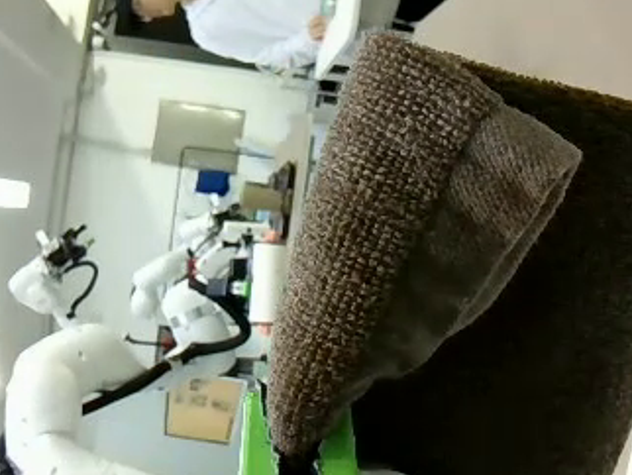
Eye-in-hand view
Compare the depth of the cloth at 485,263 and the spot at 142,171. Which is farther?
the spot at 142,171
